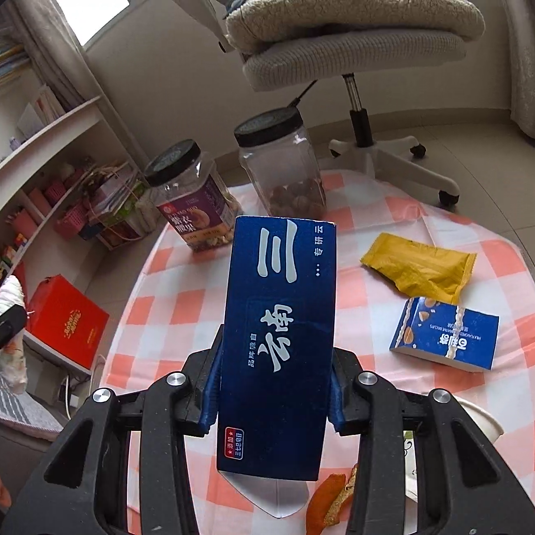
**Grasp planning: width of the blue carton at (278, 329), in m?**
0.039 metres

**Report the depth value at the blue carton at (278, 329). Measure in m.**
0.087 metres

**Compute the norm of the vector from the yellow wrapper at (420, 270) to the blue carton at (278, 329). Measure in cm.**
21.7 centimetres

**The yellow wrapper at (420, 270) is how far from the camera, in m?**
0.238 metres

